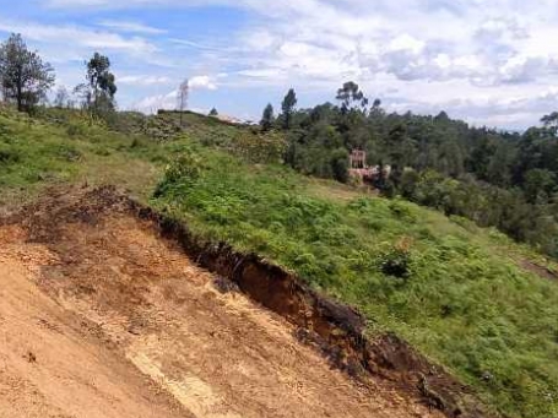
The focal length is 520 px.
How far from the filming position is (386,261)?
12.2 metres

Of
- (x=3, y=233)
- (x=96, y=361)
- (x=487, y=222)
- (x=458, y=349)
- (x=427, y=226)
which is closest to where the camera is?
(x=96, y=361)

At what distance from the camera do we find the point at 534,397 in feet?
31.5

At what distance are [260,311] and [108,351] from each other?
3.45 meters

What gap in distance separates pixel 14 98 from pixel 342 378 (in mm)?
40258

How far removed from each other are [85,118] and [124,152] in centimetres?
1135

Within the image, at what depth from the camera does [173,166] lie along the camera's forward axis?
16.3 m

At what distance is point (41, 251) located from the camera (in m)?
11.9

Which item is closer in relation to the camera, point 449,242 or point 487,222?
point 449,242

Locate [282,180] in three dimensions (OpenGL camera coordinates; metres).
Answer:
(0.04, 1.00, -18.46)

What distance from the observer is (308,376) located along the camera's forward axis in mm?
9785

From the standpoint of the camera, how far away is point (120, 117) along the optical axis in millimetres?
54813

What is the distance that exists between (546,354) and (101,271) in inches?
367

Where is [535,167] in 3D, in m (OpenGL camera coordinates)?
(31.52, 5.27, -68.50)

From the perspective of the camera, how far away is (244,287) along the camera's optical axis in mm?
12148

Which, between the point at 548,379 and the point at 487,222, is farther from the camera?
the point at 487,222

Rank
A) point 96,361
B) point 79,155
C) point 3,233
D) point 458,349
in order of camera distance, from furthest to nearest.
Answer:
point 79,155
point 3,233
point 458,349
point 96,361

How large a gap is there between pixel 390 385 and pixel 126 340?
4968mm

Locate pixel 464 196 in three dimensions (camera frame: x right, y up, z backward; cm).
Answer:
(1397, 98, -4168)

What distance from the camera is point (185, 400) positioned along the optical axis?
8.68 m

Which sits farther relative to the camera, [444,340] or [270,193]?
[270,193]

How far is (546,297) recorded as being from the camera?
41.3 ft

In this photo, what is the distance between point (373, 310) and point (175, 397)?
4.54 meters
